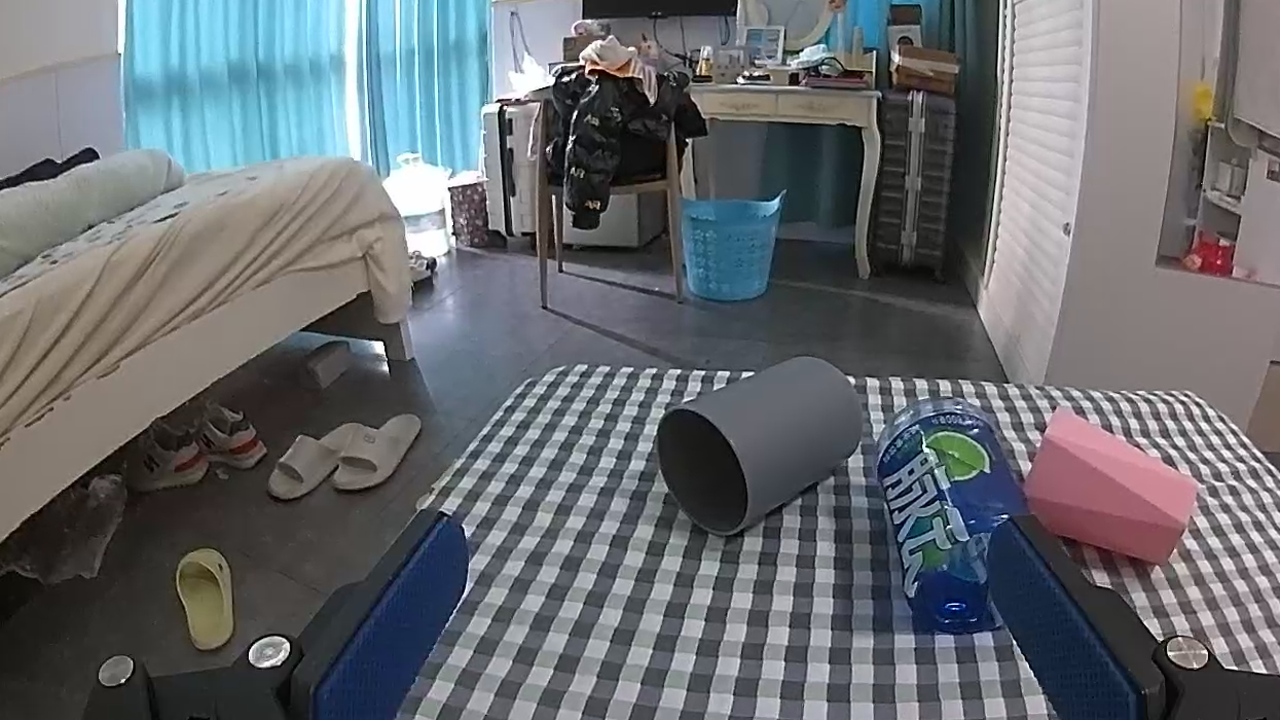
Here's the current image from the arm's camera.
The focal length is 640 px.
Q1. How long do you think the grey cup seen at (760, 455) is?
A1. 11.8 centimetres

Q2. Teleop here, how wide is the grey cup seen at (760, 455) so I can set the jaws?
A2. 6.9 centimetres

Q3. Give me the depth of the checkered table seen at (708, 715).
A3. 21.8 centimetres

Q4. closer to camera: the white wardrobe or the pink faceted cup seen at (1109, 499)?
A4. the pink faceted cup

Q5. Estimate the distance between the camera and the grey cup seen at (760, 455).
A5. 30.0 centimetres

